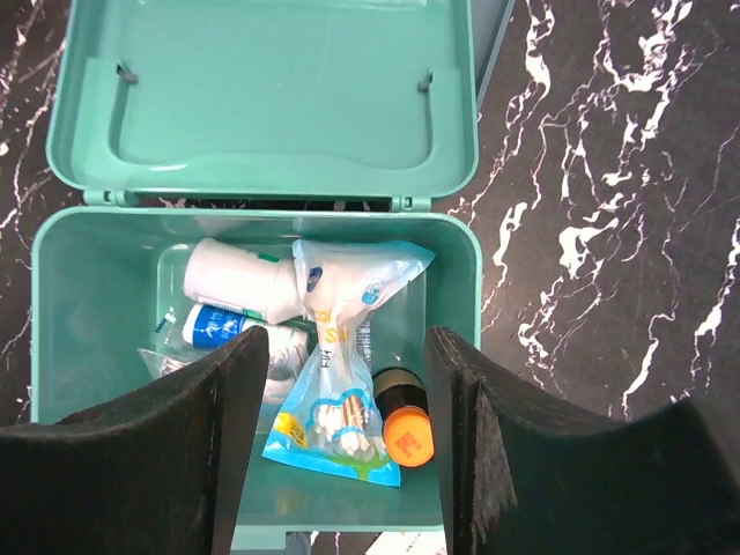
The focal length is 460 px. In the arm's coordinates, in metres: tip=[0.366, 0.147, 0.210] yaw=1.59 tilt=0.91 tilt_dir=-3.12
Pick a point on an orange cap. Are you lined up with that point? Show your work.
Orange cap: pixel (407, 430)
Spot straight below the gripper: (351, 317)
Error right in the image ≈ 0.031 m
Error up in the image ≈ -0.061 m
Image right, in the arm's axes = (cos(yaw), sin(yaw)) = (cos(1.59), sin(1.59)) = (-0.019, 1.000)
Image up, in the arm's axes = (-sin(yaw), cos(yaw)) = (-1.000, -0.019)
Move = error right * image right + error up * image up = 0.031 * (-0.019, 1.000) + (-0.061) * (-1.000, -0.019) = (0.060, 0.032) m
Goal = tip + move = (0.366, 0.147) + (0.060, 0.032) = (0.426, 0.179) m
Length of the move = sqrt(0.060^2 + 0.032^2) = 0.068 m
Lined up (within 0.02 m)? 0.068 >= 0.02, so no
